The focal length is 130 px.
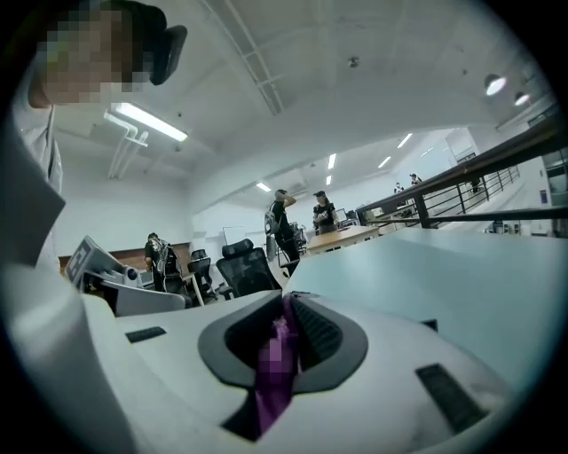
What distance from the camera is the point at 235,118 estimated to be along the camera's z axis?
225.5cm

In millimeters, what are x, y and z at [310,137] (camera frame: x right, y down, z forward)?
(476, -1640, 2274)

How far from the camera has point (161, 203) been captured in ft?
7.825

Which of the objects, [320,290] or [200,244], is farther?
[200,244]

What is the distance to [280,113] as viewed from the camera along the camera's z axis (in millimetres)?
2361

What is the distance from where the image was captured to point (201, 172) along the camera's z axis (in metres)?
2.993

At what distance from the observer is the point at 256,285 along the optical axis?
4.047 feet

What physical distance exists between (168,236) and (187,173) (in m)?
1.714

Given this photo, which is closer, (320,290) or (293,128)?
(320,290)

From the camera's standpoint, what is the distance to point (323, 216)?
253.2cm

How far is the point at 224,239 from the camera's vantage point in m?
4.076

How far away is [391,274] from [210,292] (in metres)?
3.463

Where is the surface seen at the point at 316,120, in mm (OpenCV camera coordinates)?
(611, -2034, 2201)

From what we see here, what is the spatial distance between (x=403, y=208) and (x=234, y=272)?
2904 millimetres

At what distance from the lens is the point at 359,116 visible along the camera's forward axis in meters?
1.985

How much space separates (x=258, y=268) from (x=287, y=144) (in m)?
2.302

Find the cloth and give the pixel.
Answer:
(275, 373)
